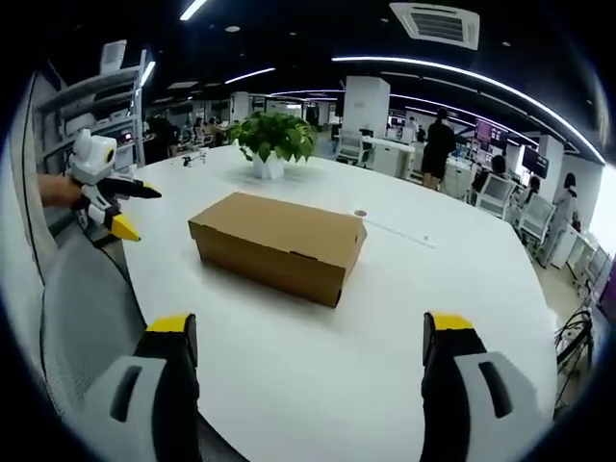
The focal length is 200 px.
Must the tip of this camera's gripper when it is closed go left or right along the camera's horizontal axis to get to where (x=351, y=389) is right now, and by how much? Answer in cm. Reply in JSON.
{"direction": "right", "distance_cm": 4.2}

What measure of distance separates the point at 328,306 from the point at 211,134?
592.7cm

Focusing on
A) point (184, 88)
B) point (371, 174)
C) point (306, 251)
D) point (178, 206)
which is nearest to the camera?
point (306, 251)

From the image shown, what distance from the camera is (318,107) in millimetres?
5383

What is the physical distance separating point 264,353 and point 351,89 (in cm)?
618.7

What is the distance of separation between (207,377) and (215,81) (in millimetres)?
7168

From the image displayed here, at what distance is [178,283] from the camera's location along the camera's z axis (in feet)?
1.032

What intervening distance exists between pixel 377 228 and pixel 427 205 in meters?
0.362

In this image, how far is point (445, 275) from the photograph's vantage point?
0.369m

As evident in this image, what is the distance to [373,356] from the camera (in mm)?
228

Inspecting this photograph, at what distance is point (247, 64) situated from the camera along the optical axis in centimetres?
391.2

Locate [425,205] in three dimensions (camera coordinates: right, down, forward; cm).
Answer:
(47.4, -8.9, 71.8)

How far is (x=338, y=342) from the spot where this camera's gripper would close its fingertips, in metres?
0.165

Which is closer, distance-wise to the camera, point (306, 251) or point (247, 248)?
point (306, 251)

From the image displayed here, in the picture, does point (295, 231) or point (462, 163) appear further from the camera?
point (462, 163)

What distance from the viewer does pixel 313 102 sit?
5.407 meters

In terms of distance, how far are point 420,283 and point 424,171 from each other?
2669mm

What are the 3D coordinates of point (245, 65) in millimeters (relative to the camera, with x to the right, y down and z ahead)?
(-1700, -4395, 4012)

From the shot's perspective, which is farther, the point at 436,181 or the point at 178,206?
the point at 436,181

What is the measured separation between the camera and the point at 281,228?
0.329 metres

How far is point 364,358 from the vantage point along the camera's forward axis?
0.742 feet

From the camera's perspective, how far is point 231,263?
0.344 m

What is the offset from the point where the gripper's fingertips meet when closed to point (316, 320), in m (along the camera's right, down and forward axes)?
(0.000, 0.084, 0.156)

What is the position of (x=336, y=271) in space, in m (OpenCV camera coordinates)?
(0.037, 0.059, 0.263)

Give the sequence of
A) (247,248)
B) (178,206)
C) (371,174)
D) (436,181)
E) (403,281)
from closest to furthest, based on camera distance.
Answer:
(247,248), (403,281), (178,206), (371,174), (436,181)

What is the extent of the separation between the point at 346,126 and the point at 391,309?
5834 millimetres

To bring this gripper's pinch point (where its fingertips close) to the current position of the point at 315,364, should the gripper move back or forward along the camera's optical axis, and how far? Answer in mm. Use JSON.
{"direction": "forward", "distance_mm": 92}
